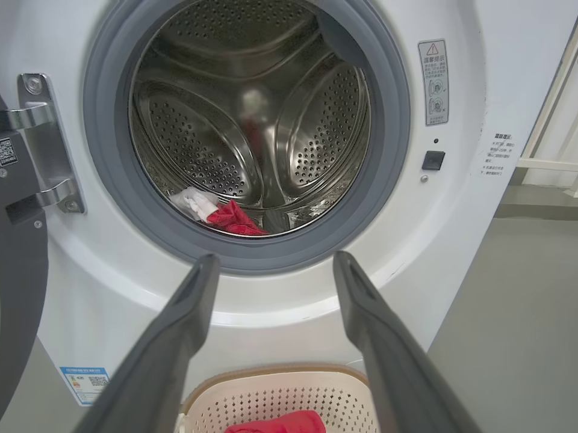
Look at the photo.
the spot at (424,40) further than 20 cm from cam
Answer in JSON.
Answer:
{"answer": true}
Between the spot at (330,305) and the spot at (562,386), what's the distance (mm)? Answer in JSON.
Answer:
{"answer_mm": 659}
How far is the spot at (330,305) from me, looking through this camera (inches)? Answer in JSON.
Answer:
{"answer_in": 16.9}
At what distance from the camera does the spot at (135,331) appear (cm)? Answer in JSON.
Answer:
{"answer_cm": 38.2}
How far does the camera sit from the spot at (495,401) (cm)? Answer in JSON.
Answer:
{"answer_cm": 58.8}
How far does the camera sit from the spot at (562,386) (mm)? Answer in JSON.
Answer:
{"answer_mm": 637}
